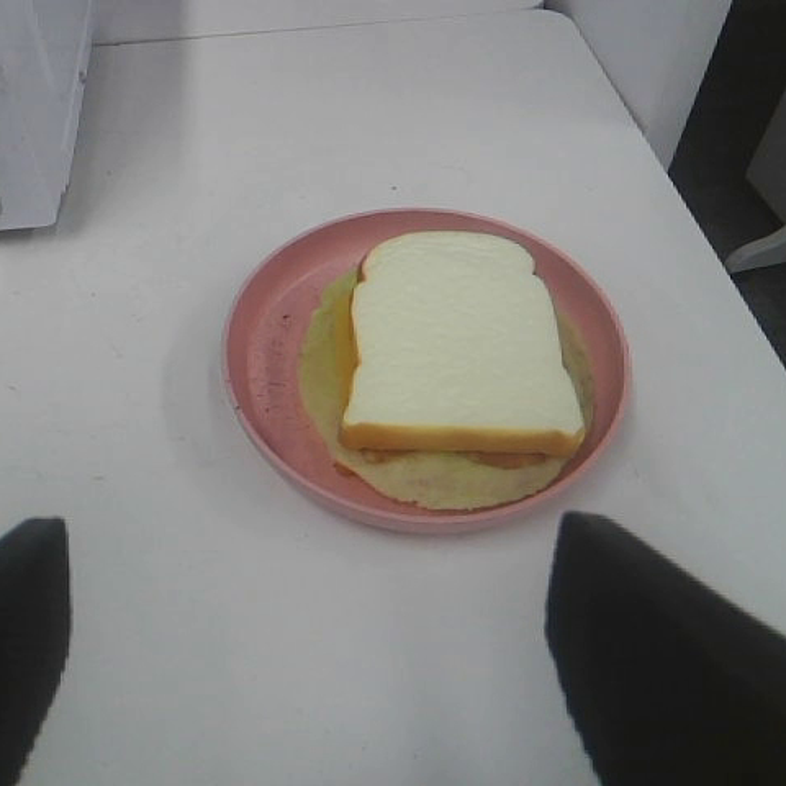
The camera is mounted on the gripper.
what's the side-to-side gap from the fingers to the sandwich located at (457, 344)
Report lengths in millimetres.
77 millimetres right or so.
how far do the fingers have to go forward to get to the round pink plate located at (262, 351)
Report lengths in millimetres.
320 millimetres.
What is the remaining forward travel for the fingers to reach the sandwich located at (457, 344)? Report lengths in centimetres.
I'd say 26.8 centimetres.
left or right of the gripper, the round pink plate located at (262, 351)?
Left, as far as I can tell.
